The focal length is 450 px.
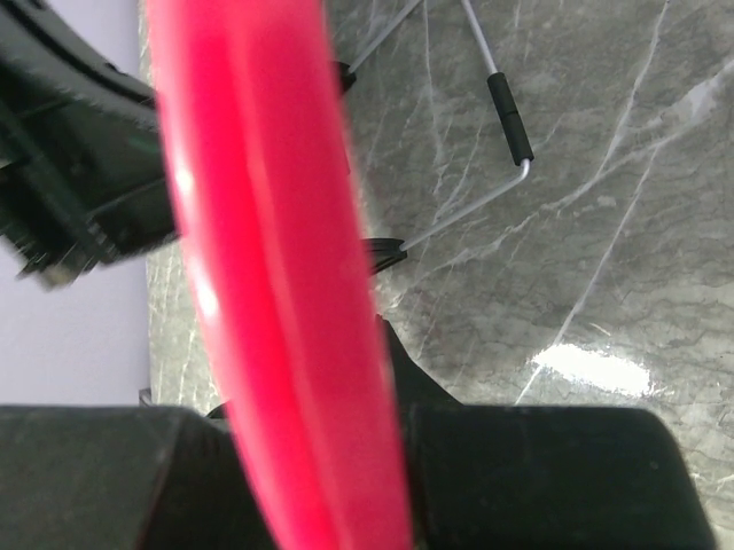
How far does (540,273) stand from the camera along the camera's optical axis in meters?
0.253

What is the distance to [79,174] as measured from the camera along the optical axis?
0.168 meters

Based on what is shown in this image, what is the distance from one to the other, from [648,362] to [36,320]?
0.801 metres

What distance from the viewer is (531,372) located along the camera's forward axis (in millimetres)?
261

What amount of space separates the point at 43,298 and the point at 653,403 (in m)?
0.794

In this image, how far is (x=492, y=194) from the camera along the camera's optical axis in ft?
0.885

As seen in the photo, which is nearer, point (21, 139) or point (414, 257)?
point (21, 139)

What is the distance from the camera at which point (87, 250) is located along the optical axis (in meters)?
0.177

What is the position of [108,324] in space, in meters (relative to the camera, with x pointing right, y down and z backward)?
(-0.450, 0.088, -0.753)

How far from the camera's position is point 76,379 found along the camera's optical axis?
73.9 cm

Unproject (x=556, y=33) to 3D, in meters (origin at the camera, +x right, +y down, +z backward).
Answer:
(0.095, -0.126, -0.234)

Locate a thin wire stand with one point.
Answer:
(510, 118)

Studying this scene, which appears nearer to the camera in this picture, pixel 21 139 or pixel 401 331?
pixel 21 139

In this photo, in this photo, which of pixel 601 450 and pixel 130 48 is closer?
pixel 601 450

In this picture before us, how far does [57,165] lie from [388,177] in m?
0.211

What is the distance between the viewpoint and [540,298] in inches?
9.99

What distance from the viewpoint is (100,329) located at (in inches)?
29.39

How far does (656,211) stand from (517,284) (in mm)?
81
